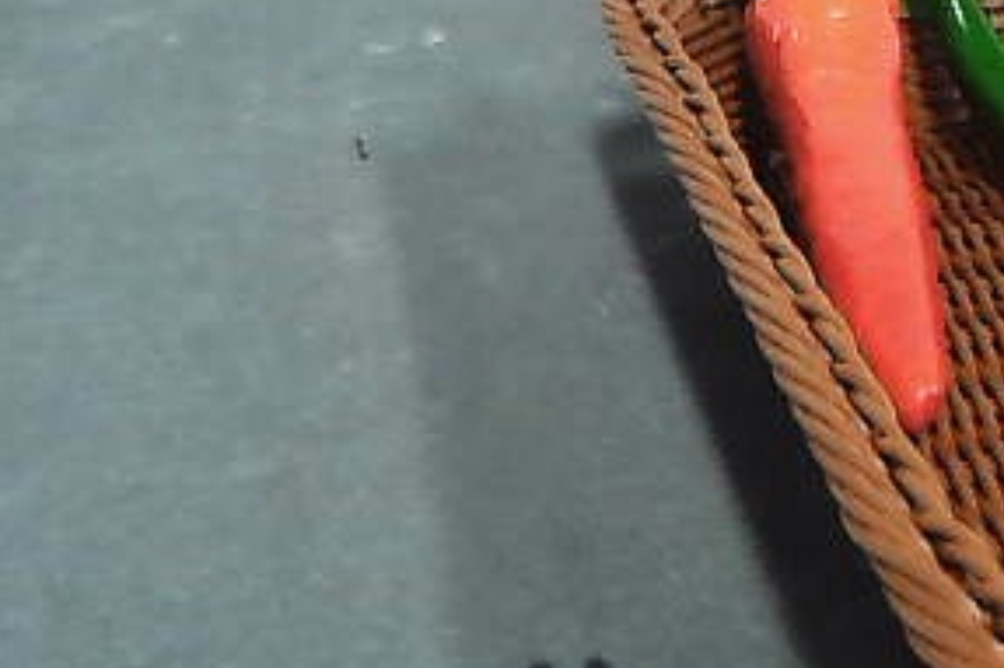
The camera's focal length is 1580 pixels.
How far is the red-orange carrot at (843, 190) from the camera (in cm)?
36.7
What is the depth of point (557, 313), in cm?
40.1
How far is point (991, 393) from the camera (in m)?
0.347
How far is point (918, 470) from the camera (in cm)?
23.7
